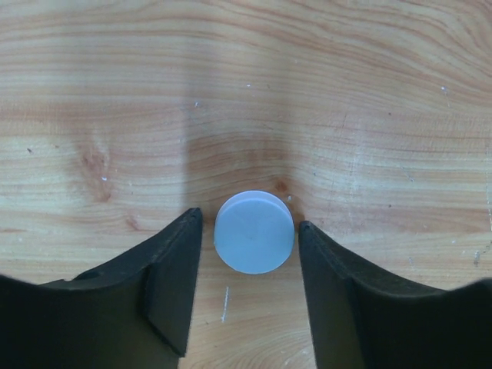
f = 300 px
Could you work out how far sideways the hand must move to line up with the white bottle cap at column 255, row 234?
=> From here, 0.3 cm to the right.
